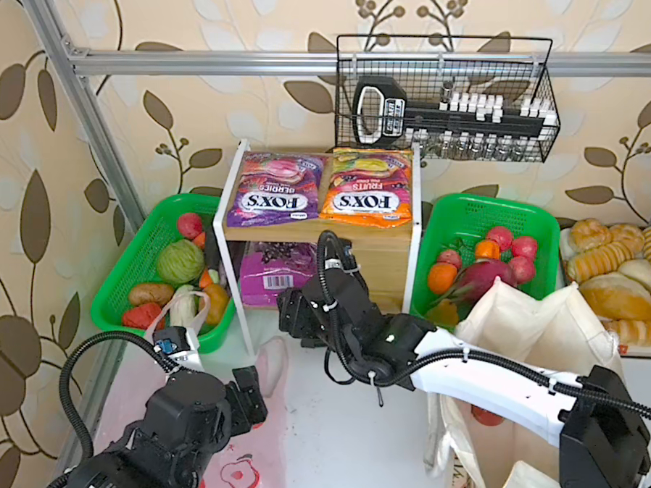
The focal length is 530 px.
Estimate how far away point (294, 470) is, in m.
0.890
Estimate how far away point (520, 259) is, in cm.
109.8
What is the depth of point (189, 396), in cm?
49.2
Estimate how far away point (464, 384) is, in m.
0.572
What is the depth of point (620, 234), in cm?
116.5
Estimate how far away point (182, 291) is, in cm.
107.4
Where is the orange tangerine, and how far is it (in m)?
(443, 274), 1.075 m
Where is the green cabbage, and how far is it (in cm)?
(181, 262), 105.8 cm
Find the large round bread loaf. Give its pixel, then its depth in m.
(615, 294), 1.044 m
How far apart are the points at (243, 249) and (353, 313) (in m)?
0.335
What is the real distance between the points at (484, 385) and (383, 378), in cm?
11.4
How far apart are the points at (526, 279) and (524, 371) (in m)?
0.605
